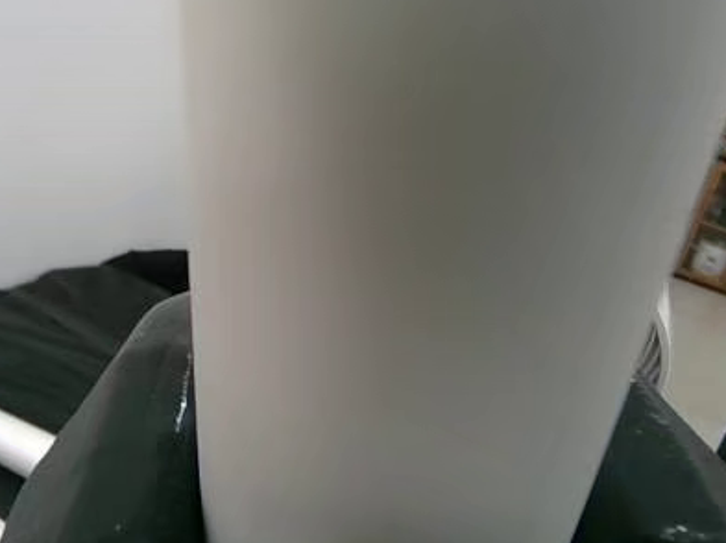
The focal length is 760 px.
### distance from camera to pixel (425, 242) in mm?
55 millimeters

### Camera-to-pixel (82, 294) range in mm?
758 millimeters

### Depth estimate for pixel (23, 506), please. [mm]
60 millimeters

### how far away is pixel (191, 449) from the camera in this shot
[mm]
61 millimeters

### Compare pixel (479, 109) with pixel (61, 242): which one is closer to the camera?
pixel (479, 109)

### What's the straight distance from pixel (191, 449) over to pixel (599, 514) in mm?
33 millimeters

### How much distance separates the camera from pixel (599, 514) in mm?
62 millimeters

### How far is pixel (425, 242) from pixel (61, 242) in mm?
792 millimeters

